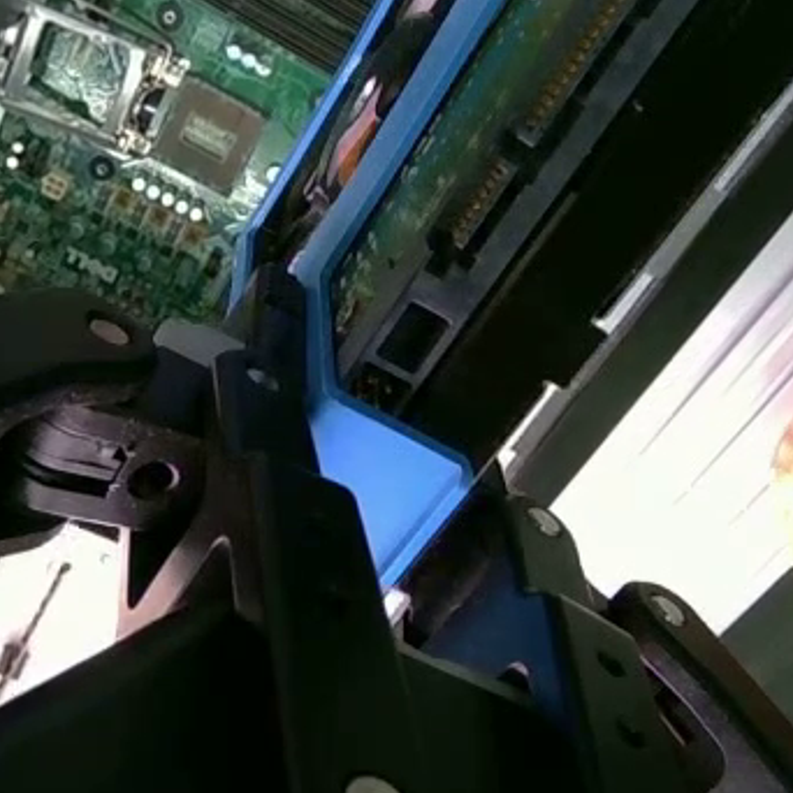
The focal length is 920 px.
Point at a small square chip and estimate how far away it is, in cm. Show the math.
Pixel: (212, 133)
Opposite edges: (169, 116), (249, 156)
Size in the image = √((249 - 169)² + (156 - 116)²) = 89 px
Real size ≈ 4.1 cm
Depth = focal length · real size / size in the image = 920 · 4.1 / 89 = 42.4 cm
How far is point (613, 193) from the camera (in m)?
0.122
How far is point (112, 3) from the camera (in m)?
0.394
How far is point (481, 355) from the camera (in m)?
0.134
